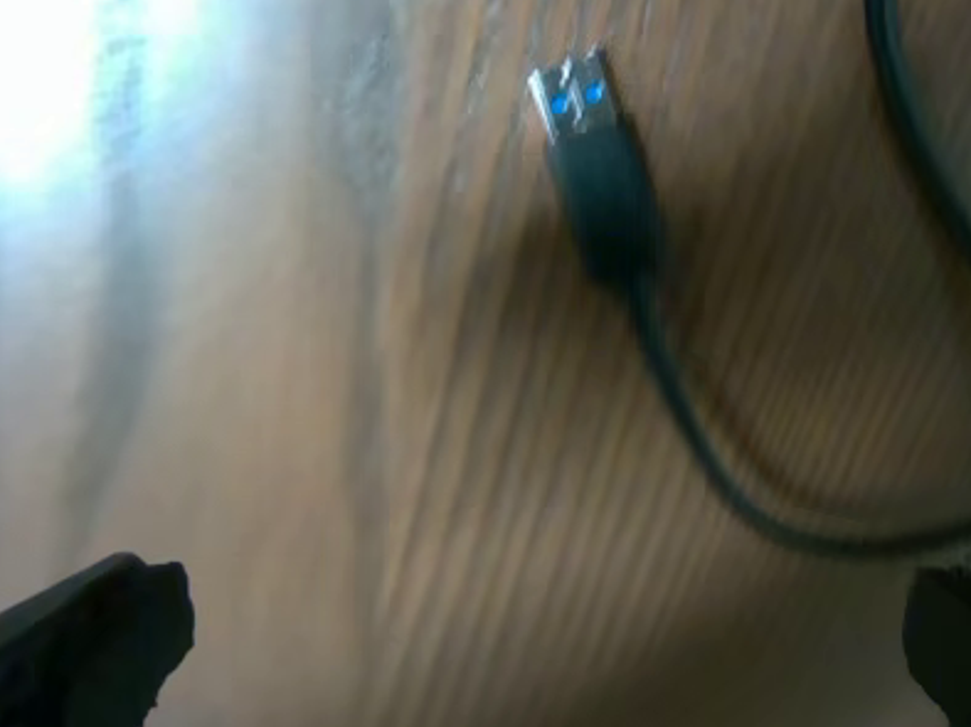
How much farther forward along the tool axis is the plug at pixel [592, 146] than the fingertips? about 72 millimetres
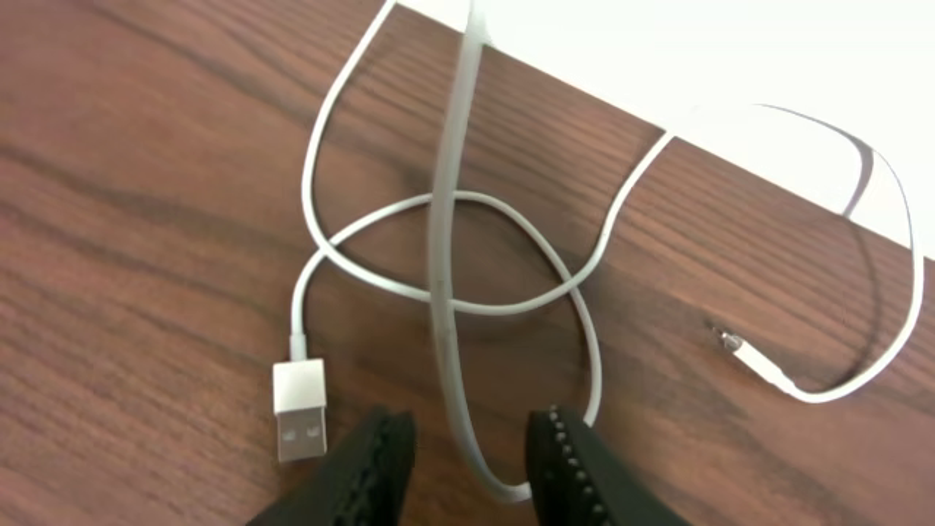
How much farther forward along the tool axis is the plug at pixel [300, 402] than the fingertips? about 32 millimetres
